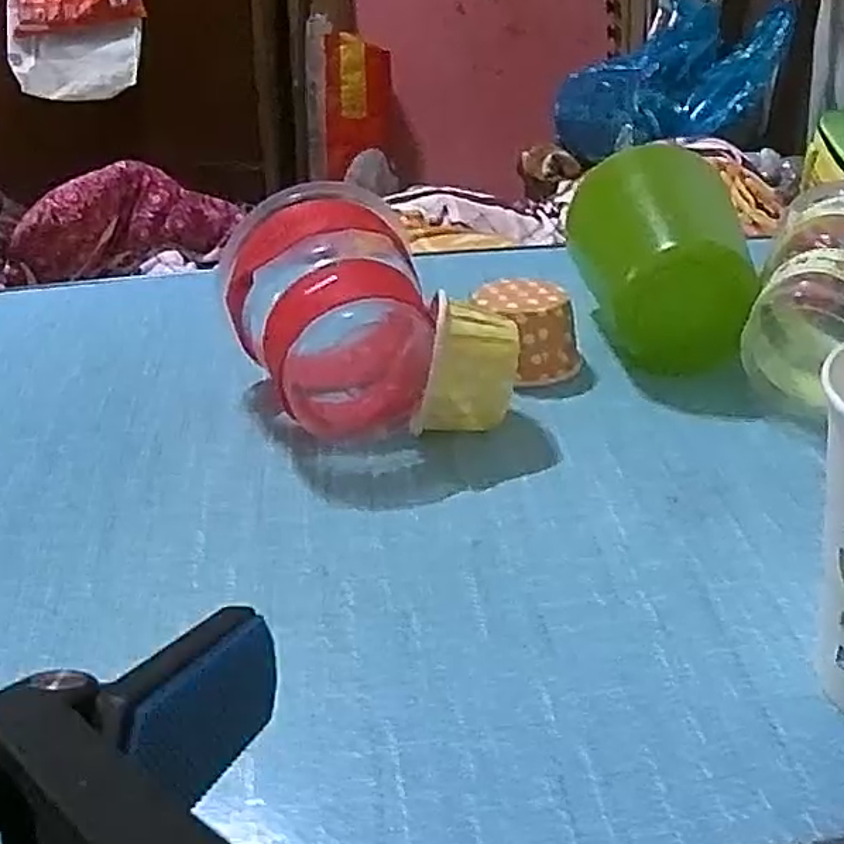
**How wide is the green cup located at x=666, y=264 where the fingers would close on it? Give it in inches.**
2.5

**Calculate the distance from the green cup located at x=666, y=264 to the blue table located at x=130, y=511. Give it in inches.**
8.2

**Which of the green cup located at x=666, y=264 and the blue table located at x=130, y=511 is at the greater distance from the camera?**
green cup

